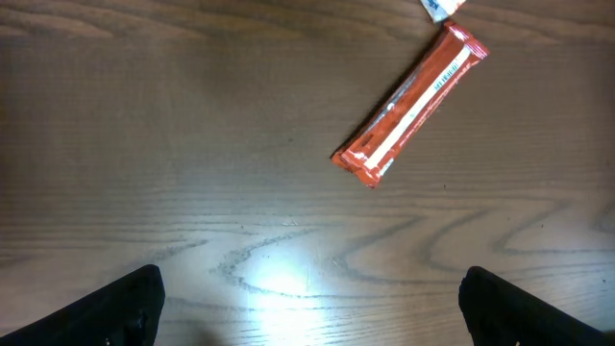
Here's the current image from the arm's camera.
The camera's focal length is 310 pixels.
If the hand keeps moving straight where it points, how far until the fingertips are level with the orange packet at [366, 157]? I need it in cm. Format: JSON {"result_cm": 20.2}
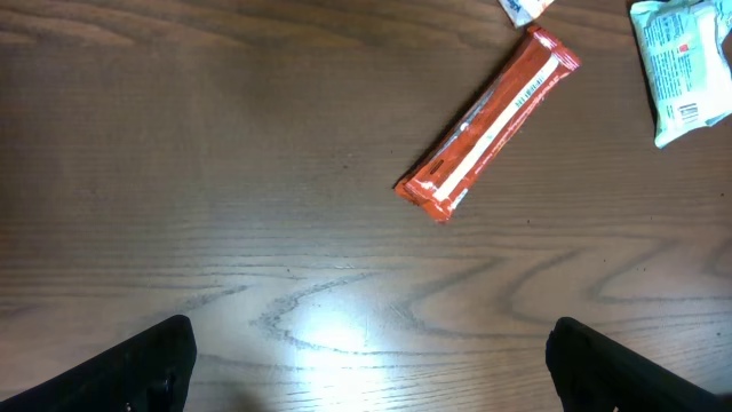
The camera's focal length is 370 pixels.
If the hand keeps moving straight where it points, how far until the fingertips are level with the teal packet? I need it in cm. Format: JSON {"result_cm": 29.8}
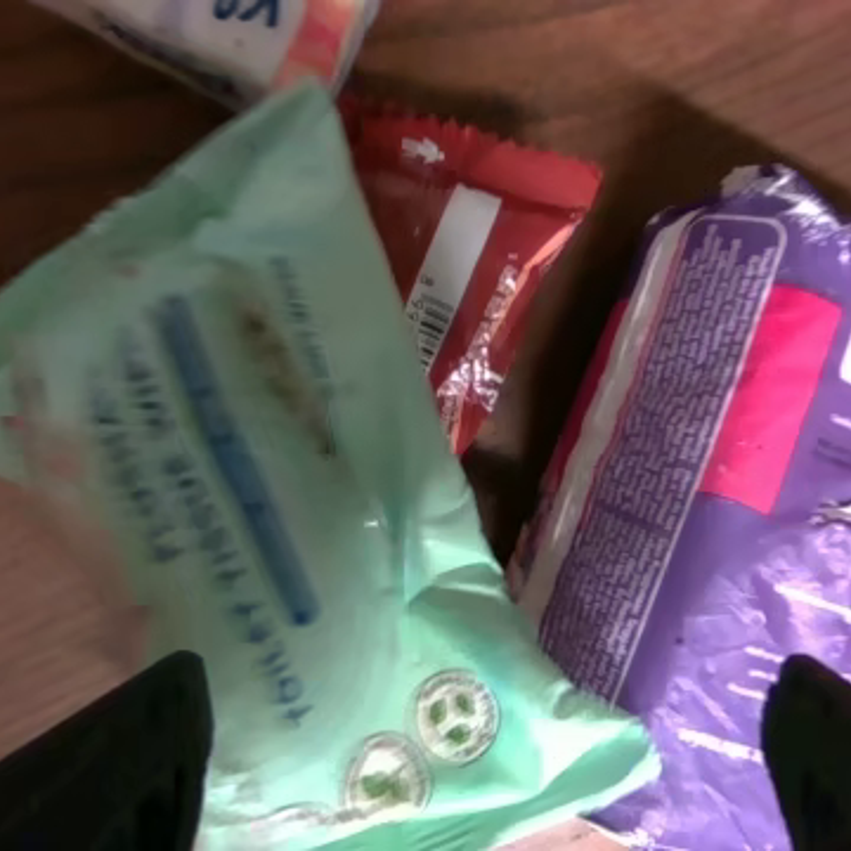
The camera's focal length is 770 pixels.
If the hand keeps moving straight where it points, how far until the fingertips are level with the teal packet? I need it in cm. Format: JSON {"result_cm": 2.1}
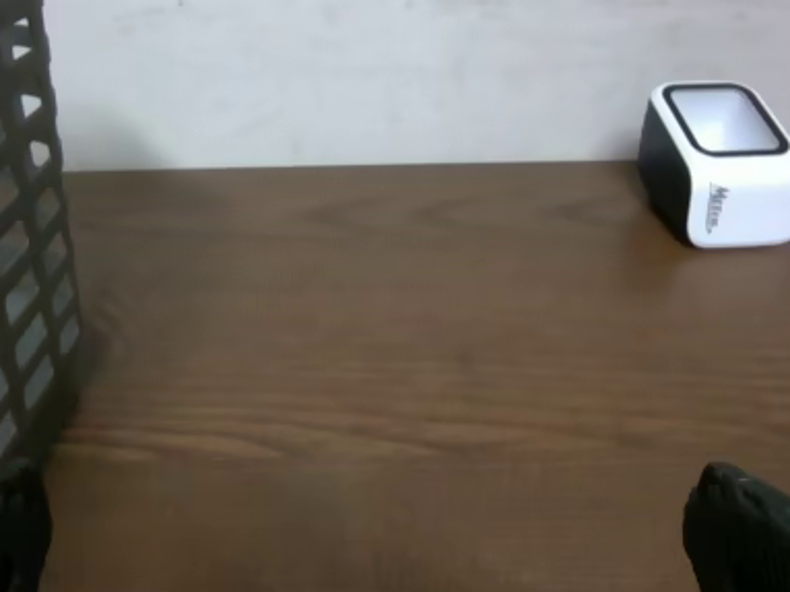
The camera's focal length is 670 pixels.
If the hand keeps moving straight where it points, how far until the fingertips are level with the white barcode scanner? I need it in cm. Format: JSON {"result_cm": 37.0}
